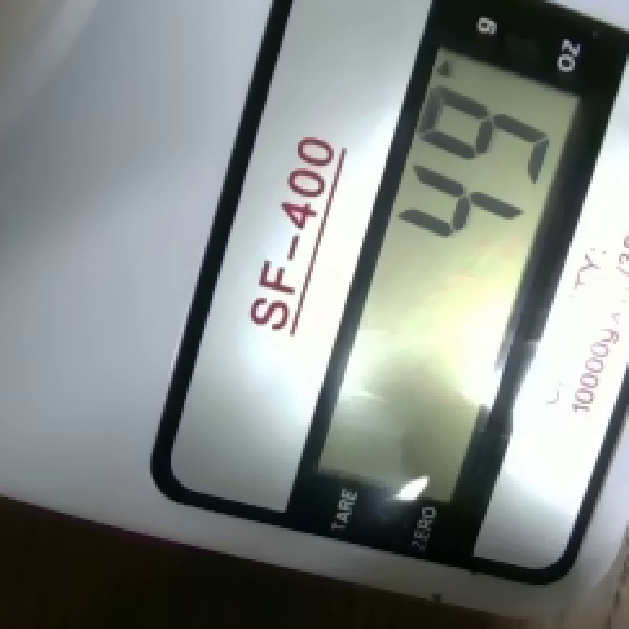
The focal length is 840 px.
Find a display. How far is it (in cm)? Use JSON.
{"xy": [482, 166], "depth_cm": 10.0}
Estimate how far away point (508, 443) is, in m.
0.11
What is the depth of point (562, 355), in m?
0.10
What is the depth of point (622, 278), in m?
0.10
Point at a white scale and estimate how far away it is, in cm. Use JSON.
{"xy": [275, 324], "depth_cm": 9.9}
